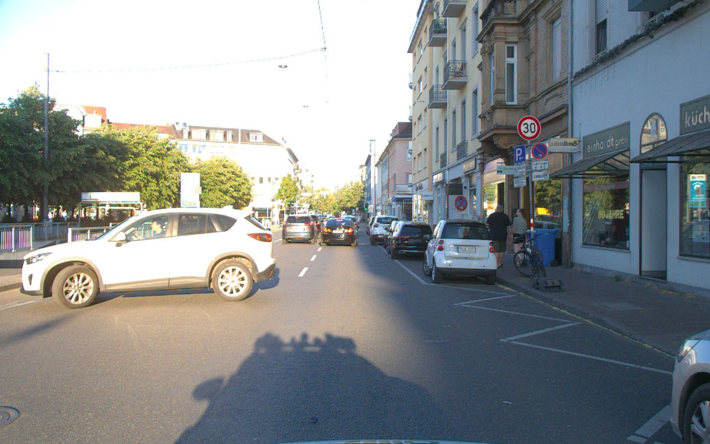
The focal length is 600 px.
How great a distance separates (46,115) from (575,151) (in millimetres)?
32138

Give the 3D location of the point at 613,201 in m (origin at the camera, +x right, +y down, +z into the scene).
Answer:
(6.84, -0.45, 16.15)

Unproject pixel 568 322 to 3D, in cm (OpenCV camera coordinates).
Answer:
(333, 159, 955)

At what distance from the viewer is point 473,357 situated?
272 inches

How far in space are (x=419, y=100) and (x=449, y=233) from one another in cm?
3970

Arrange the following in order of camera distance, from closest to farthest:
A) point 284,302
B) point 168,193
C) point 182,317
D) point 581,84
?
point 182,317 → point 284,302 → point 581,84 → point 168,193

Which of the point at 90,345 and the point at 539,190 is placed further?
the point at 539,190

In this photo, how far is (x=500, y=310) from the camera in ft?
34.7

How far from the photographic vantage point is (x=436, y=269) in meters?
14.9

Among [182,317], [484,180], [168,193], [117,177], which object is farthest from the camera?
[168,193]

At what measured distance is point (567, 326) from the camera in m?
9.07

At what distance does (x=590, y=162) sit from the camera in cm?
1483

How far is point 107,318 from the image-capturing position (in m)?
9.47

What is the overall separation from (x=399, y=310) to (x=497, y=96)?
1345 cm

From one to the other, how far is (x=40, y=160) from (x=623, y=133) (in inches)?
1252

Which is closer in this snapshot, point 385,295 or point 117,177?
point 385,295

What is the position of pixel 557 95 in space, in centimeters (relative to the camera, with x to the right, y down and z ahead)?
(606, -360, 1842)

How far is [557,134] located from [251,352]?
558 inches

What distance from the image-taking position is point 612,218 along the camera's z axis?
1476 cm

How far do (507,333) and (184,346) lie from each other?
4415 millimetres

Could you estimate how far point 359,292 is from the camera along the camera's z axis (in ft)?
42.4

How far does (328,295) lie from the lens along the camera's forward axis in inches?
483

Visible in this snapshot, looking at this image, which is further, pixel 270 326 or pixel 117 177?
pixel 117 177
